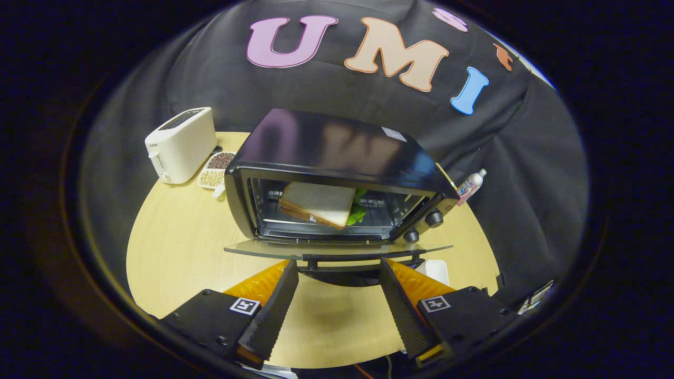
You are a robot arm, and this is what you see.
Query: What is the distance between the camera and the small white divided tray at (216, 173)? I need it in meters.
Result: About 0.346 meters.
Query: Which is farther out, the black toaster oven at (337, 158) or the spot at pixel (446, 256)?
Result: My answer is the spot at pixel (446, 256).
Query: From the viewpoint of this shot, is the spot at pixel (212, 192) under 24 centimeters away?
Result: No
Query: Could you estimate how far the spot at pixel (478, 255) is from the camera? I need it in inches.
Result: I'd say 15.9 inches.
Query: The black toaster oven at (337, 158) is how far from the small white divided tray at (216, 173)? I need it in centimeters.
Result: It's about 33.8 centimeters.
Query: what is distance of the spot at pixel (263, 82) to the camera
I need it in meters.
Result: It's 0.445 meters away.
